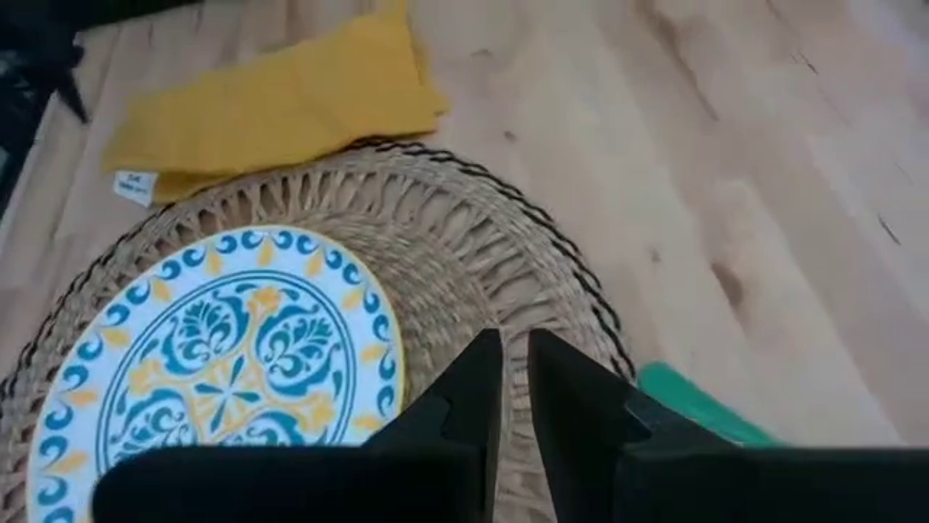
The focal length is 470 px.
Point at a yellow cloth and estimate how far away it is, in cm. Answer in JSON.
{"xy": [276, 111], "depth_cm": 35.8}
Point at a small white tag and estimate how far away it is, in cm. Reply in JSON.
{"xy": [134, 182], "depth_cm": 36.7}
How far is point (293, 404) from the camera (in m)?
0.25
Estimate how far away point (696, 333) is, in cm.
25.2
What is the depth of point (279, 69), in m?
0.38
